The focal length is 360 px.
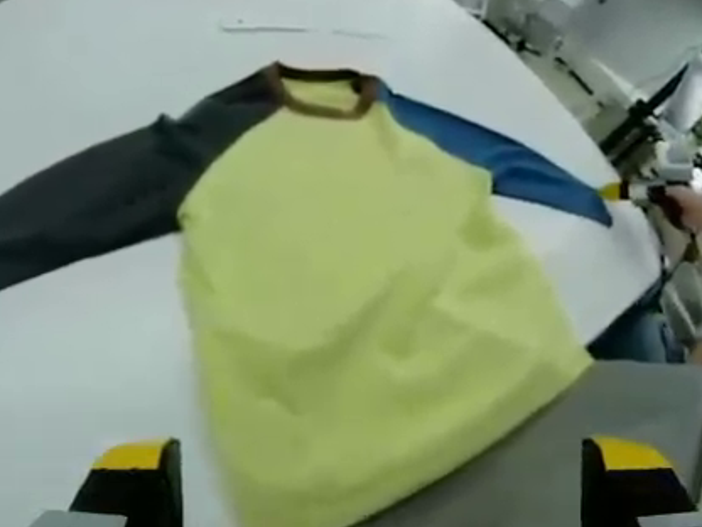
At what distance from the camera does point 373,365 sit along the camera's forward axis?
24.7 cm

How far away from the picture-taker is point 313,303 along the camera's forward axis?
246mm

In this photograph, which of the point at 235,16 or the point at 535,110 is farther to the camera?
the point at 535,110

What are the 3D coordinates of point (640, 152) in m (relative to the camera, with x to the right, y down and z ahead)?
(1.643, -0.690, 1.498)

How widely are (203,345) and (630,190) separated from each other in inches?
24.53

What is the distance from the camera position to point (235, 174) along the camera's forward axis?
0.291 m

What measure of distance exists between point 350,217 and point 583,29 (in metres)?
5.130

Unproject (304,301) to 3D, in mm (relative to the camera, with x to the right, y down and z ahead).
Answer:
(-32, 26, 246)

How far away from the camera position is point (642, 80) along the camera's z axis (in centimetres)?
277.4

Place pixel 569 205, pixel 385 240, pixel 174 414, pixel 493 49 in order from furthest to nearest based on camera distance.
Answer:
pixel 493 49 > pixel 569 205 > pixel 385 240 > pixel 174 414

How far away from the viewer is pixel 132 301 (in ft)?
0.719

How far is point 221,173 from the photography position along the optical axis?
28.8 cm

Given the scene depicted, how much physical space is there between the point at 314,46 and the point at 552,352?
0.496 meters

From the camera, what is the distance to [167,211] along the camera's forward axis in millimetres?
255

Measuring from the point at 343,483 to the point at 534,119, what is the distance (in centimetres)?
65.4

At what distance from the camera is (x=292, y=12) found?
502 mm

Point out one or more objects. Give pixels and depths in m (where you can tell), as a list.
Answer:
- yellow-bodied shirt [350, 316]: 0.248 m
- dark grey sleeve [63, 227]

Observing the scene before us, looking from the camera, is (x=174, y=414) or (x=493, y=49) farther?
(x=493, y=49)
